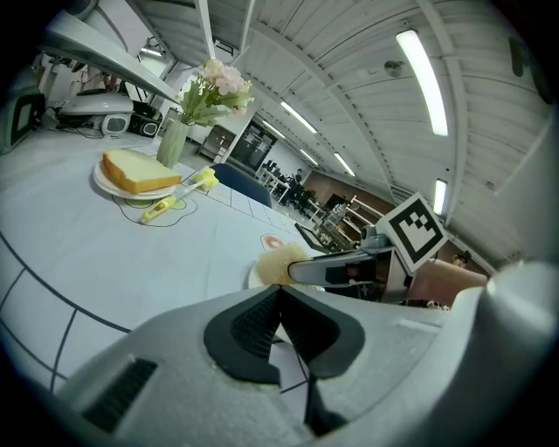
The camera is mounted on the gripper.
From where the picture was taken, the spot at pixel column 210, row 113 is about 0.22 metres away.
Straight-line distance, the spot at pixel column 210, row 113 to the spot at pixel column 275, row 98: 4.07 metres.
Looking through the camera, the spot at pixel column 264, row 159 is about 4.59 metres away.
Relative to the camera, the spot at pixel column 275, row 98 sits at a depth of 2.84 metres.
